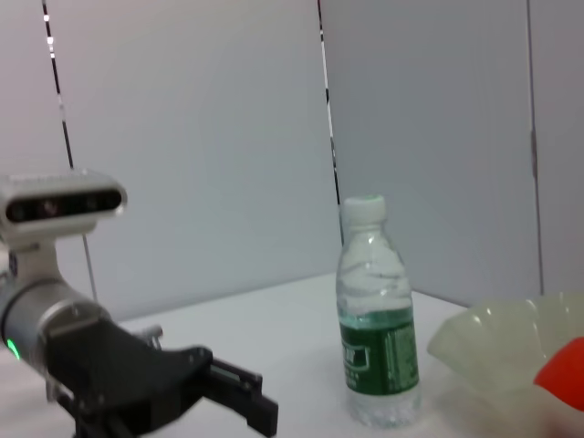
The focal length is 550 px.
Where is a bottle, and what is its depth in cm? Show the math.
Location: (376, 319)
Edges: (337, 315), (413, 308)
Apparent span = sqrt((413 - 337)^2 + (315 - 308)^2) = 76 px
Real span: about 5.8 cm
Depth = focal length * real span / apparent span = 550 * 5.8 / 76 = 42.0 cm
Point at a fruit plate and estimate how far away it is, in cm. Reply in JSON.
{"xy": [497, 347], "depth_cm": 49.7}
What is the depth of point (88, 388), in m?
0.308
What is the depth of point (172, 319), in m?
0.777
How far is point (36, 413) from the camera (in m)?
0.532
